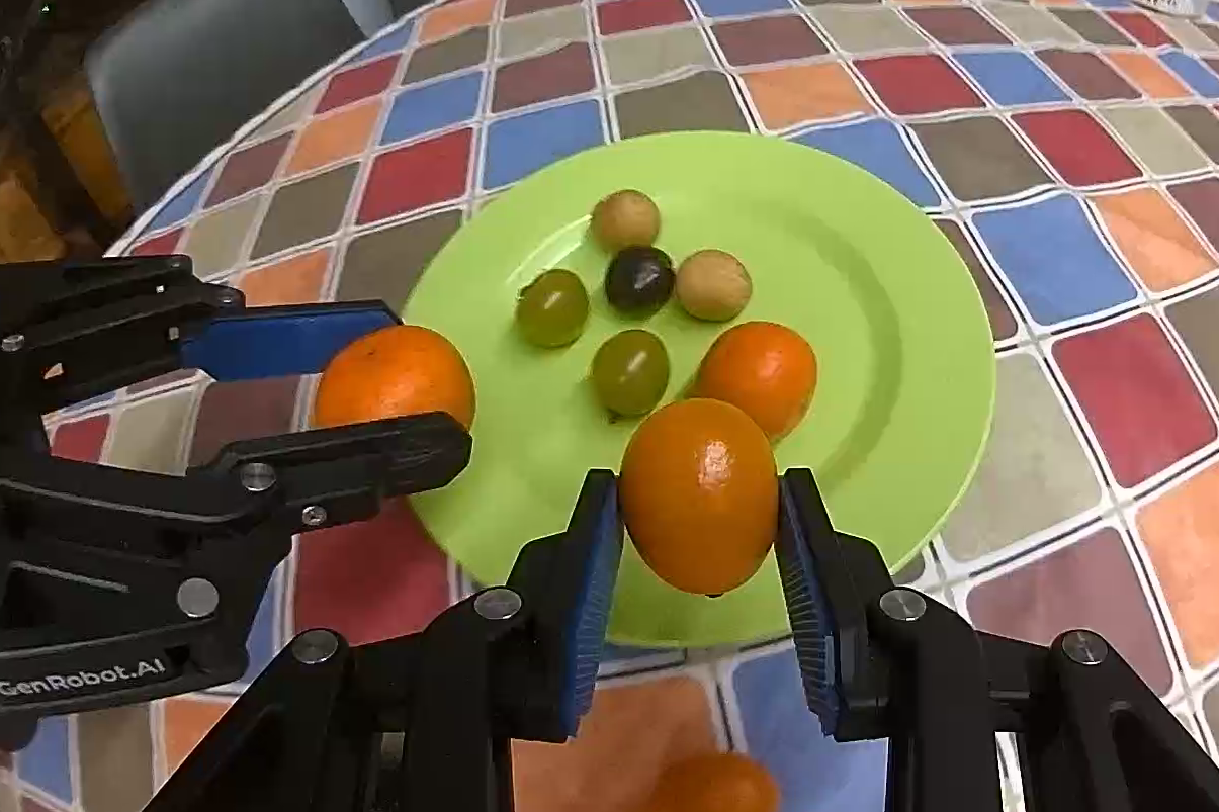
Before I pick it up, is the large orange at x=697, y=468 wider than 2 in?
A: Yes
B: No
-> B
Work out whether the smaller orange at x=759, y=368 or the large orange at x=697, y=468 is the more distant one.
A: the large orange
B: the smaller orange
-> B
Distance, the large orange at x=697, y=468 to the smaller orange at x=759, y=368?
A: 14.0 in
B: 30.7 in
C: 6.4 in
D: 2.9 in
-> D
What distance separates the green plate at x=843, y=258 from the camera?
A: 39.7 in
B: 19.6 in
C: 80.3 in
D: 9.7 in
-> D
